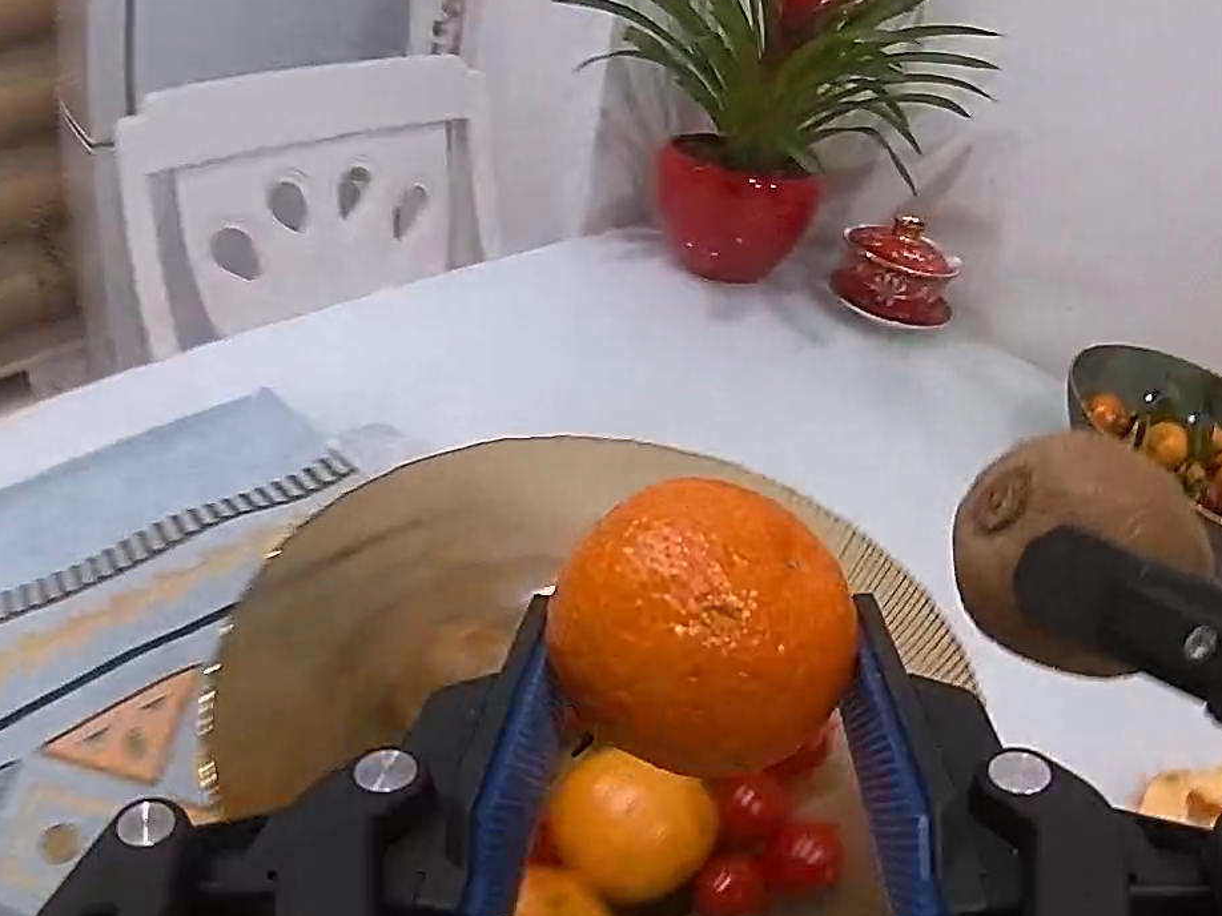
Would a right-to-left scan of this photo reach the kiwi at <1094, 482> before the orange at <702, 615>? Yes
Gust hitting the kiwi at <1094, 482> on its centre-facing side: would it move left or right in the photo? Right
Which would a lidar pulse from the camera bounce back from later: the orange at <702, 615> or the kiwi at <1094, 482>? The kiwi
